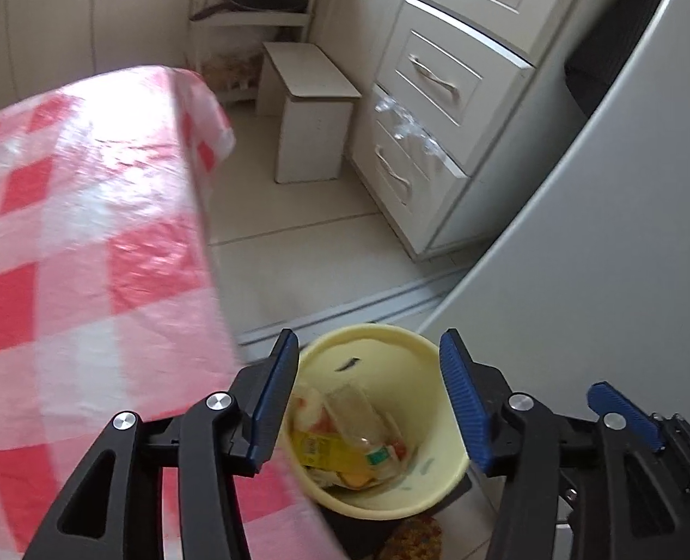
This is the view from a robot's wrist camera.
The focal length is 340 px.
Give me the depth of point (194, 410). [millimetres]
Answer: 76 millimetres or so.
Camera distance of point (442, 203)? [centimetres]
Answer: 59.6 centimetres, roughly.
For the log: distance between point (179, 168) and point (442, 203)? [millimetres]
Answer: roughly 492 millimetres
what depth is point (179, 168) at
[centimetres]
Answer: Around 21.2 centimetres.
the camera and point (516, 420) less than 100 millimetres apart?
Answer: yes
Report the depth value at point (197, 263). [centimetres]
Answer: Maybe 17.6 centimetres.
